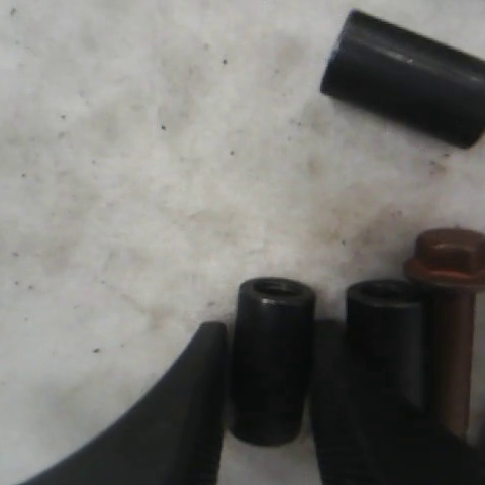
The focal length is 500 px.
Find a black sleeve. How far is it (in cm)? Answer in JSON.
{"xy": [271, 358], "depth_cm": 10.7}
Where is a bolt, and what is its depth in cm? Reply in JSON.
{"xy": [453, 293], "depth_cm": 10.3}
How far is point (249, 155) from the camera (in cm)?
11.6
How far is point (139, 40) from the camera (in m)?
0.114
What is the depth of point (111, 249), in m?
0.122
